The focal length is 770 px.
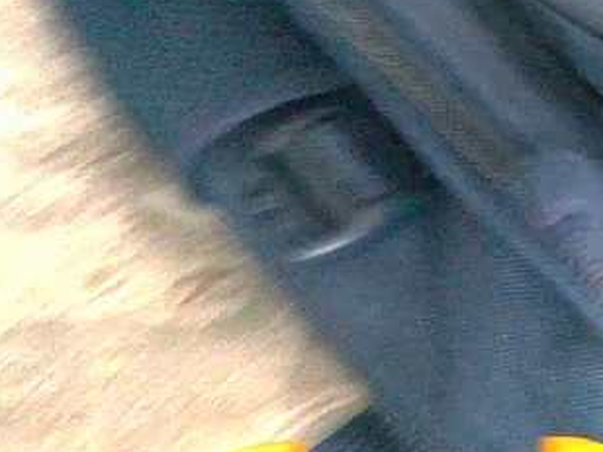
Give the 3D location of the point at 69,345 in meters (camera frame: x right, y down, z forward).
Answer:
(-0.060, 0.031, 0.213)

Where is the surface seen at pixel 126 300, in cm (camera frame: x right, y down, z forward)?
(-4.7, 2.0, 21.8)

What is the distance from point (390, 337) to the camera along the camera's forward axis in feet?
0.58

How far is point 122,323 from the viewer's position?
0.21 m

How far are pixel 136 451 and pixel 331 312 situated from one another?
0.216ft

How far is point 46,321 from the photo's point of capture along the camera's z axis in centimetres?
21.5

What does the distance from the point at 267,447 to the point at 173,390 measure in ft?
0.41

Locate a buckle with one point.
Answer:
(306, 186)

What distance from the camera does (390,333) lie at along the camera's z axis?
0.17 meters

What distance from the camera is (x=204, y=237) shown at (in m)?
0.23

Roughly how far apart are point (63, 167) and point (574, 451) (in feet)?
0.60

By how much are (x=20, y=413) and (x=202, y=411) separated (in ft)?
0.15

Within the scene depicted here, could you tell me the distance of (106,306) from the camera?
0.712 ft

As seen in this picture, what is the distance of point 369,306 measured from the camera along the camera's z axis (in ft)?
0.58

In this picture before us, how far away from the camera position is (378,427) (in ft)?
0.67
